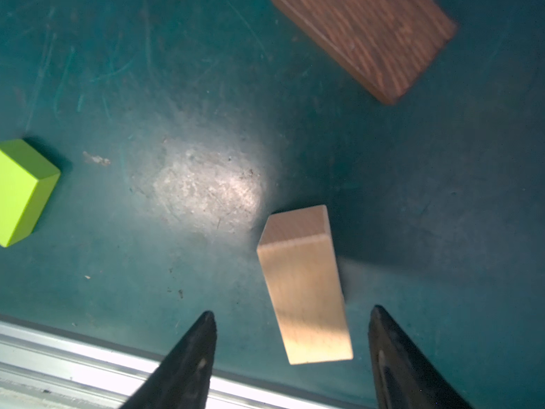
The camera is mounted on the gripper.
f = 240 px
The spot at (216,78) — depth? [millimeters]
~102 mm
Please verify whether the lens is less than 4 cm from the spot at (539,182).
no
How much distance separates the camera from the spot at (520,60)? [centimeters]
~8.1 cm
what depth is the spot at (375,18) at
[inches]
~2.9 in
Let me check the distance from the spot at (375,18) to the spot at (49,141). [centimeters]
~16.0 cm
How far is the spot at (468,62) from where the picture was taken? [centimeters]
~8.5 cm
